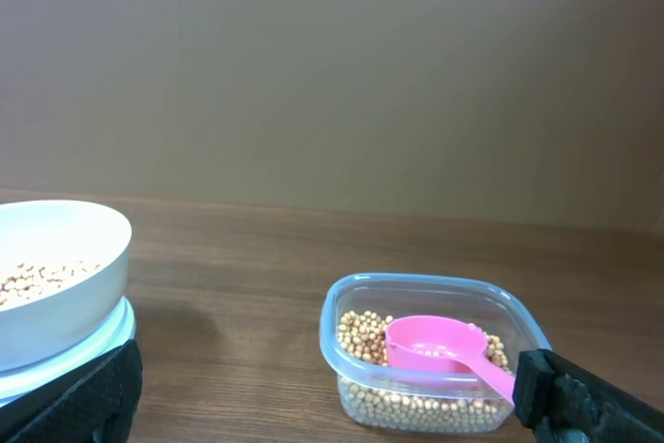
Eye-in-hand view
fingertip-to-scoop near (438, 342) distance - 25 cm
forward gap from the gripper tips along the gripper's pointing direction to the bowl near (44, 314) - 13 cm
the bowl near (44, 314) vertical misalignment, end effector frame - 8 cm down
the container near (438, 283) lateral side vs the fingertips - right
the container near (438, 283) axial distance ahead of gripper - 22 cm
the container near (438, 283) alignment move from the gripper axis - 9 cm to the right / 12 cm down
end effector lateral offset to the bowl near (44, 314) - 18 cm to the left
